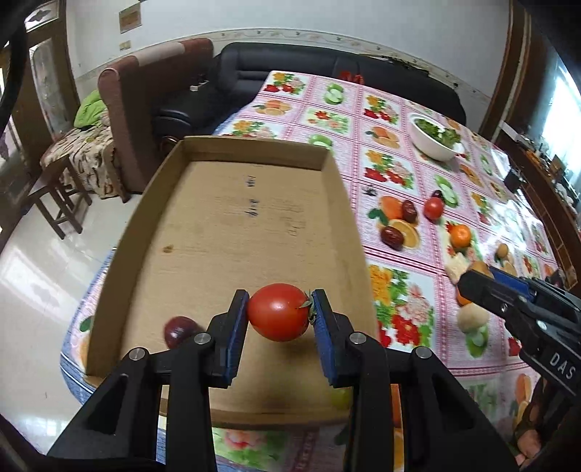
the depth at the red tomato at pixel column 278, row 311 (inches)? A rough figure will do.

4

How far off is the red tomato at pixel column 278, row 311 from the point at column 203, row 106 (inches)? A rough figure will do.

54

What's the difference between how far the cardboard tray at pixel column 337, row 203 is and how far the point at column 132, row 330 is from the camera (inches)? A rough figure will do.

4

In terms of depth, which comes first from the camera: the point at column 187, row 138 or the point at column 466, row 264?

point at column 466, row 264

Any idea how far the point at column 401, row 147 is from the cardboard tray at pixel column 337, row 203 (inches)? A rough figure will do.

11

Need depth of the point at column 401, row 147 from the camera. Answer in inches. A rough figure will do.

15

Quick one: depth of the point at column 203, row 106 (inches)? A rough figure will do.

43

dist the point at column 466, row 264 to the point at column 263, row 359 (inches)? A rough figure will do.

10

